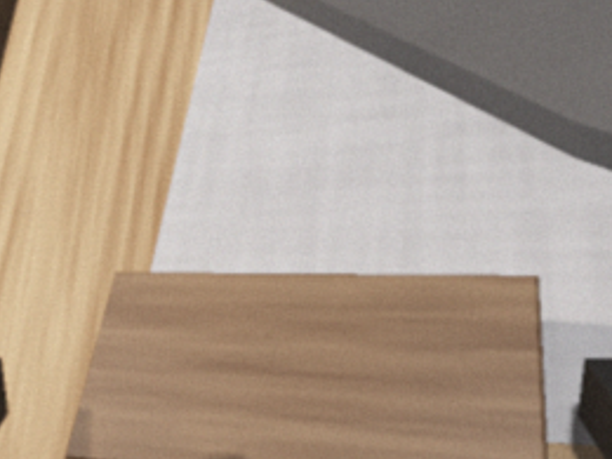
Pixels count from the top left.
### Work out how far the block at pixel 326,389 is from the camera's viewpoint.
15.1 cm.

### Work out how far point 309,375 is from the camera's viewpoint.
15.3 cm.

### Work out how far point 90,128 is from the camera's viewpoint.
24.5 cm.

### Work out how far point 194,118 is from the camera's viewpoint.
23.2 cm.

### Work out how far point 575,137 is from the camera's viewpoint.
17.9 cm.

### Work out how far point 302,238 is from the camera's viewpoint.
20.0 cm.

